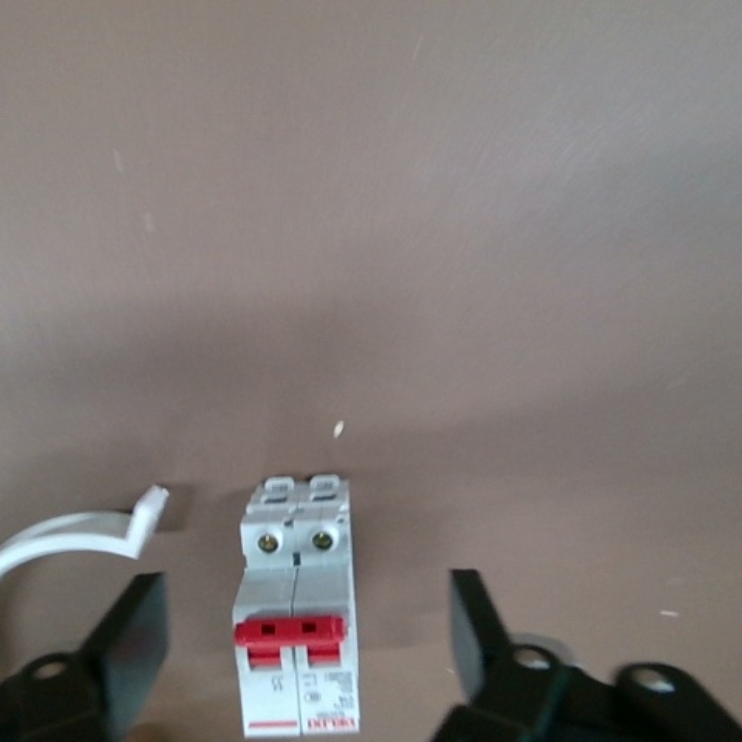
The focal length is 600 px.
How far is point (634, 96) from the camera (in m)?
0.21
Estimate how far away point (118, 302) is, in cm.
22.1
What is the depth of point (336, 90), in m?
0.21
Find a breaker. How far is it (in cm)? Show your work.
Pixel: (292, 609)
Endpoints: (233, 609), (354, 603)
Span in the image = √((354 - 233)² + (609 - 603)²) = 121 px
Actual span ≈ 3.5 cm
Depth = focal length × actual span / span in the image = 600 × 3.5 / 121 = 17.4 cm
